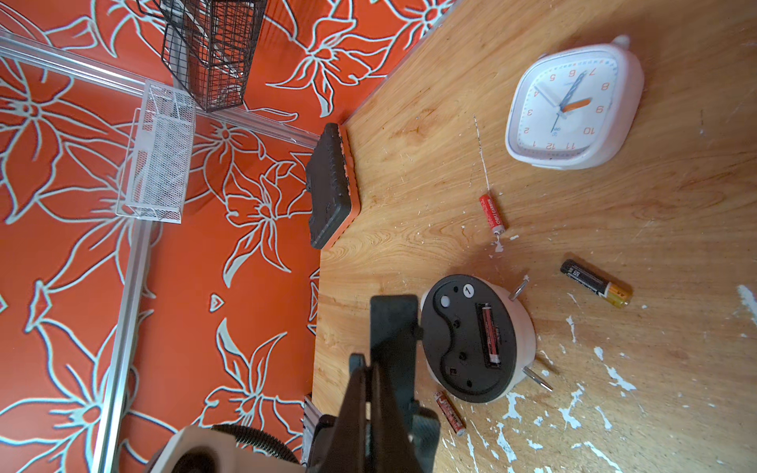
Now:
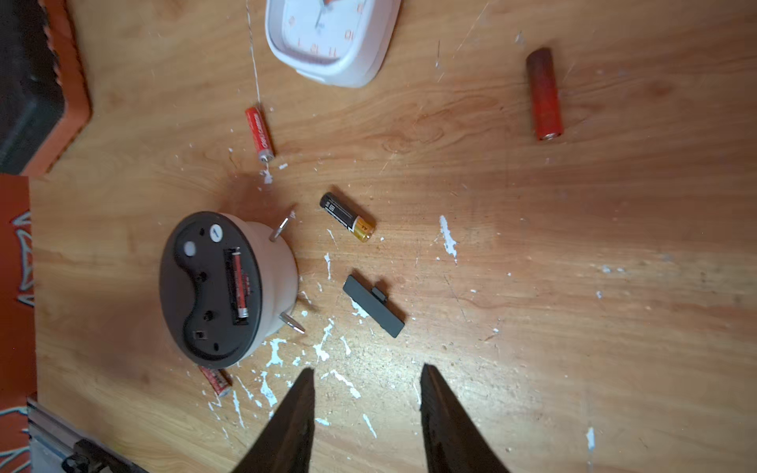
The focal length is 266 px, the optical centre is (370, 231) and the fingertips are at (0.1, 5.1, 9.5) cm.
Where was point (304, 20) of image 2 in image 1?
[539, 128]
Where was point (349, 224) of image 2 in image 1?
[599, 290]
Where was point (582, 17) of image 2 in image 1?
out of view
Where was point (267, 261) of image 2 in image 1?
[515, 317]
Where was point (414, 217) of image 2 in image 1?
[692, 286]
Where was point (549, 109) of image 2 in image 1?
out of view
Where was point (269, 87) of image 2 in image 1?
[498, 177]
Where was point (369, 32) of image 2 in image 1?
[616, 124]
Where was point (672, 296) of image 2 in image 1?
out of view
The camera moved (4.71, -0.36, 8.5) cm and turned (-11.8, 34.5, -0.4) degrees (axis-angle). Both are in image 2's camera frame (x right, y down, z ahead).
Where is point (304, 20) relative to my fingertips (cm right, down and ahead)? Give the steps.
Same point in image 1: (539, 128)
Lens distortion: small
With the camera's turn undone = (539, 128) rotated by (11.8, -34.5, 0.4) degrees = (367, 82)
Disparity in x = 367 - 304 = 63 px
Pixels from centre = 367 - 370 = -3 px
Depth = (focal length * move right - pixels from centre * move ahead) / disparity = (266 * 4.71 - (-3) * 8.5) / 63 = (1252.86 - (-25.5)) / 63 = 1278.36 / 63 = 20.3 cm
Right of the camera ≈ -5.0 cm
Down from the camera ≈ -15.0 cm
From the fingertips = (right, down, depth) - fingertips = (-5.0, -15.0, 20.3) - (0.1, 5.1, 9.5) = (-5.1, -20.1, 10.8) cm
Between the fingers? no
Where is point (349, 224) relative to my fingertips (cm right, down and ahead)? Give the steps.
Same point in image 1: (599, 290)
Lens distortion: small
With the camera's turn undone = (599, 290) rotated by (11.8, -34.5, 0.4) degrees = (397, 226)
Disparity in x = 397 - 349 = 48 px
Pixels from centre = 397 - 370 = 27 px
Depth = (focal length * move right - pixels from centre * move ahead) / disparity = (266 * 4.71 - 27 * 8.5) / 48 = (1252.86 - 229.5) / 48 = 1023.36 / 48 = 21.3 cm
Right of the camera = (x - centre x) * depth / focal length = (349 - 370) * 21.3 / 266 = -1.7 cm
Down from the camera = (y - centre y) * depth / focal length = (224 - 231) * 21.3 / 266 = -0.6 cm
From the fingertips = (right, down, depth) - fingertips = (-1.7, -0.6, 21.3) - (0.1, 5.1, 9.5) = (-1.8, -5.7, 11.8) cm
Between the fingers? no
